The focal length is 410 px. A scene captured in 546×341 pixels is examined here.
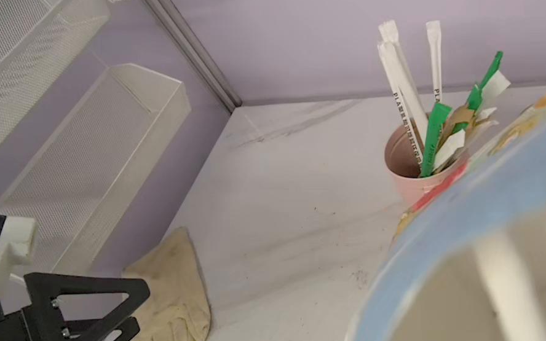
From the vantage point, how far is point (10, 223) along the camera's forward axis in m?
0.370

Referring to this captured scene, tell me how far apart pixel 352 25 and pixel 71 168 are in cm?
47.1

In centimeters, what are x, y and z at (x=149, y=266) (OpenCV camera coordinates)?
(-20.2, 15.5, 73.9)

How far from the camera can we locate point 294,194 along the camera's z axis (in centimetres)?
67.0

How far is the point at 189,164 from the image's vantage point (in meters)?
0.866

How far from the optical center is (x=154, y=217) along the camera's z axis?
809mm

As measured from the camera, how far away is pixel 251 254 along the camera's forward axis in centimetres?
64.3

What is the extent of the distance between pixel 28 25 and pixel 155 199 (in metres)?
0.316

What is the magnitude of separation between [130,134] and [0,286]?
40.3cm

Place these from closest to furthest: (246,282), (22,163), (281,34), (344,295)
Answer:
(344,295) < (246,282) < (22,163) < (281,34)

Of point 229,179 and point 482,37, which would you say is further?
point 229,179

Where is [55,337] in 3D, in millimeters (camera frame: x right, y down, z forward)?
(-140, 105, 296)

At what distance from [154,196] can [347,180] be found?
14.86 inches

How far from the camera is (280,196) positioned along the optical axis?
26.96 inches

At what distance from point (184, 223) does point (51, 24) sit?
0.355 metres

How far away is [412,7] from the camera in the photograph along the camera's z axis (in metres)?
0.584

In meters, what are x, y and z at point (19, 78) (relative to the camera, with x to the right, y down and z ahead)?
(-0.274, -0.094, 0.521)

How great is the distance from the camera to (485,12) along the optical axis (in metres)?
0.537

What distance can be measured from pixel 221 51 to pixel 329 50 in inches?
9.38

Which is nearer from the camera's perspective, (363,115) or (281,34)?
(363,115)

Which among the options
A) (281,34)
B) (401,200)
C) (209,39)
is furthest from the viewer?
(209,39)

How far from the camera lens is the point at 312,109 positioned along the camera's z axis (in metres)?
0.777

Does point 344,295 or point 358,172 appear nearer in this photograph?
point 344,295
